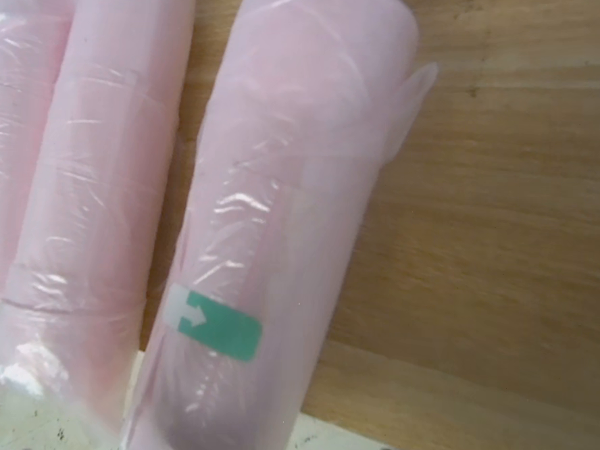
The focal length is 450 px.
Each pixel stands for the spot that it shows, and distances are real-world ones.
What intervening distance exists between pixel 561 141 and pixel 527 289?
0.124 feet

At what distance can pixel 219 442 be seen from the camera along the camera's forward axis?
0.356 ft

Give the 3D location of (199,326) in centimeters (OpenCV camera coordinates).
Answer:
(-2.6, 2.3, 11.1)

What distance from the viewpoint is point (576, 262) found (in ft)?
0.434

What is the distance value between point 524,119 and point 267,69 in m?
0.073

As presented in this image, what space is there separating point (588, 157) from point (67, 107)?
150 mm

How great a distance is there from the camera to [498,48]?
0.145 meters

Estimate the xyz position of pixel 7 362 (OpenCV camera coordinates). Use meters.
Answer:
(-0.087, 0.039, 0.122)

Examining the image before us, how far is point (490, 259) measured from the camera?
138 mm

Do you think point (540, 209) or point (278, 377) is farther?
point (540, 209)

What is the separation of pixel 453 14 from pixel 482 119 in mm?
33

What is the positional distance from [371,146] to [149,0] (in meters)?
0.089

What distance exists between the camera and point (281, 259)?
0.364 feet

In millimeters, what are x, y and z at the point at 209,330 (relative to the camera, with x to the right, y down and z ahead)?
(-23, 24, 111)

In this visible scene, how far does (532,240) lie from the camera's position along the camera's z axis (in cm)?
13.6

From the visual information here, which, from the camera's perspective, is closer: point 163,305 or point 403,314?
point 163,305

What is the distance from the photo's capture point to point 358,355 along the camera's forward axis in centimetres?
14.4

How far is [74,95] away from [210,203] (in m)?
0.065

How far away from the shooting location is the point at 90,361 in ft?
0.426

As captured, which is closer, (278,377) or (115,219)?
(278,377)

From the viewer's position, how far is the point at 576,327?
13.0 cm
